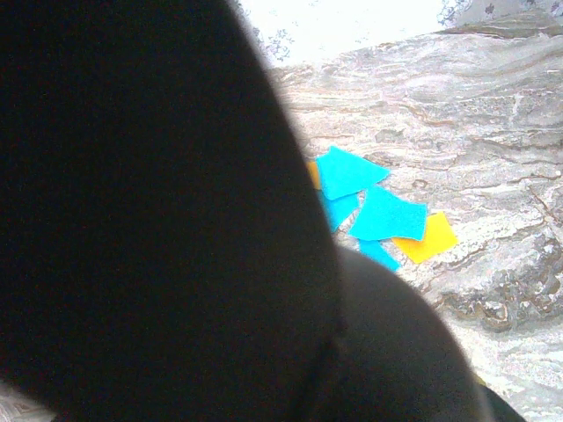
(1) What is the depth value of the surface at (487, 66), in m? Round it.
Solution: 0.42 m
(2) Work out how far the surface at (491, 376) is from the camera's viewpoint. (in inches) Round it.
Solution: 10 in
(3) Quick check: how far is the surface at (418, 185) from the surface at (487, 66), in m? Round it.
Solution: 0.21 m
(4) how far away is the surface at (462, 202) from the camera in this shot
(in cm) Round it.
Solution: 33 cm
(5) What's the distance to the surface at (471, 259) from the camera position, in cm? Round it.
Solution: 29 cm
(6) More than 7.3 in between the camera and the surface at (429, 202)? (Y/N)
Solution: Y
